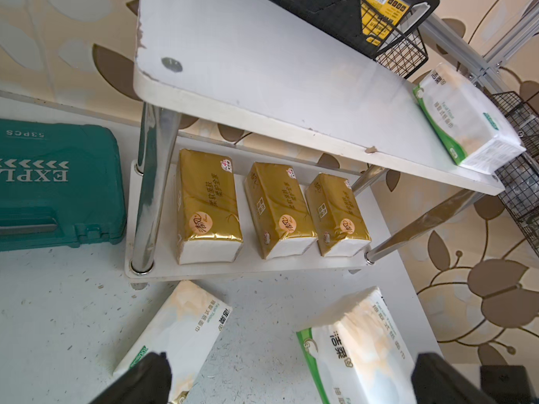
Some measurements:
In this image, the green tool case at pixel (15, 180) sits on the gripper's left.
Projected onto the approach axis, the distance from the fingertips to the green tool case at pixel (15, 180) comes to 10.3 inches.
